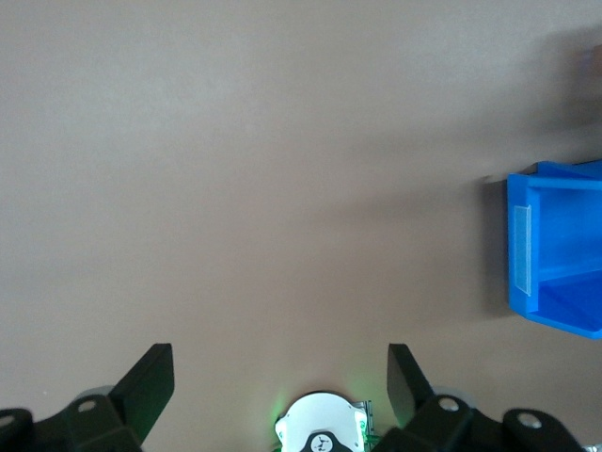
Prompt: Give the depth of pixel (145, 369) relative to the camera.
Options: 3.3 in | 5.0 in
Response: 5.0 in

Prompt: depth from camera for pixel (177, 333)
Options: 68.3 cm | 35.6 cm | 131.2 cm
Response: 68.3 cm

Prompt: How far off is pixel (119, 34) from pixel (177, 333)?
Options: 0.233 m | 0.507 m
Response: 0.507 m

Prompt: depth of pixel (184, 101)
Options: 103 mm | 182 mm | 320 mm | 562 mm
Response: 562 mm

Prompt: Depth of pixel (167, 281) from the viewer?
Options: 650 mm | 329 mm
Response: 650 mm

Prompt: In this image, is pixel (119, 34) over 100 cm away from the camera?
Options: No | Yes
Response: No

